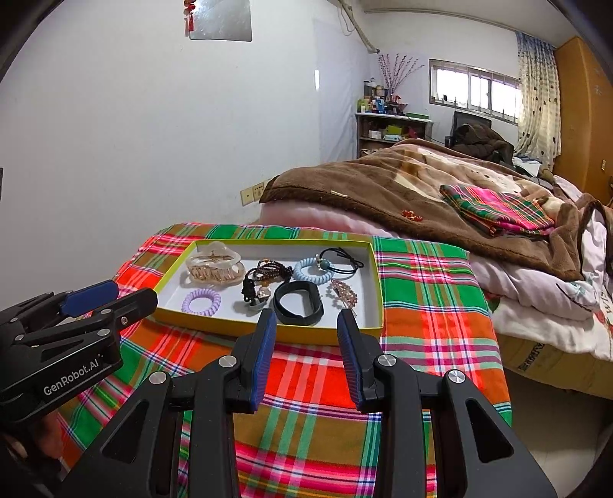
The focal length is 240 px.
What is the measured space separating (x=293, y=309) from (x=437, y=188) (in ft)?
2.328

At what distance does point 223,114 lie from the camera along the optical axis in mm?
959

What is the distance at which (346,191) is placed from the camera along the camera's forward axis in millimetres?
536

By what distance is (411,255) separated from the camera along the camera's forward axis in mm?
341

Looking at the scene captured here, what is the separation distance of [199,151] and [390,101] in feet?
6.563

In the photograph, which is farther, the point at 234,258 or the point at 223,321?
the point at 234,258

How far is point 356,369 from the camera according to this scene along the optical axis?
0.248ft

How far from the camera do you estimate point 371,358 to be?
80mm

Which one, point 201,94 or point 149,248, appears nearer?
point 149,248

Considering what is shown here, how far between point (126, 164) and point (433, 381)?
1042 mm

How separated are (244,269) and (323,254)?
110 mm

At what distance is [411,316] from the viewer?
9.75 inches

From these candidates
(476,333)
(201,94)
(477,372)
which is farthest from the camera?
(201,94)

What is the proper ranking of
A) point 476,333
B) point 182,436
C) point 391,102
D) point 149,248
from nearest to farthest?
1. point 182,436
2. point 476,333
3. point 149,248
4. point 391,102

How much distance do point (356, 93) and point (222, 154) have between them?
5.443ft

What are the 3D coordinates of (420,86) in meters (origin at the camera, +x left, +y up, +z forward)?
(-1.220, 1.789, 1.762)

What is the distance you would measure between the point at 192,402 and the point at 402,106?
2.717m

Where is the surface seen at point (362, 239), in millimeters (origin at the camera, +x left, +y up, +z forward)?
(-96, 31, 382)

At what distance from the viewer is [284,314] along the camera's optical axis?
245 millimetres

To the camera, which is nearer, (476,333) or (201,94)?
(476,333)

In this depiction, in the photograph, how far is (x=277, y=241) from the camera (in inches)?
13.52

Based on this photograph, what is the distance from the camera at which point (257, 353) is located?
0.272ft

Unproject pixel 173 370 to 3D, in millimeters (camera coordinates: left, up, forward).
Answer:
(140, -120, 204)
